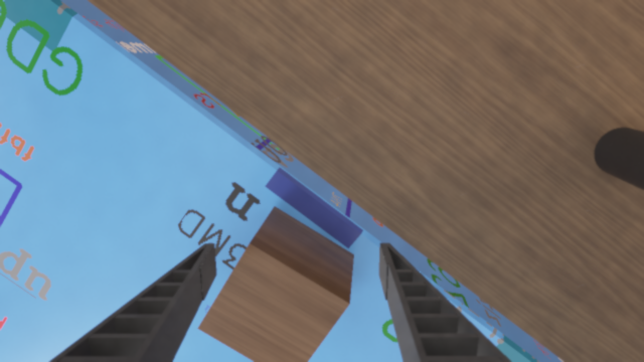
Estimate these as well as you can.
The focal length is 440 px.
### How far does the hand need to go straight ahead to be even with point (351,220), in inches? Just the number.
1.4

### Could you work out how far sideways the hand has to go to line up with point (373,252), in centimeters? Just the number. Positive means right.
+3.3

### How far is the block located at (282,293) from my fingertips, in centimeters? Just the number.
1.4

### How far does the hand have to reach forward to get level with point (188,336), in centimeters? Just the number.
4.3

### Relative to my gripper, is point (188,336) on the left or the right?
left

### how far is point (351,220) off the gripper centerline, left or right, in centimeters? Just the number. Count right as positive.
+2.3

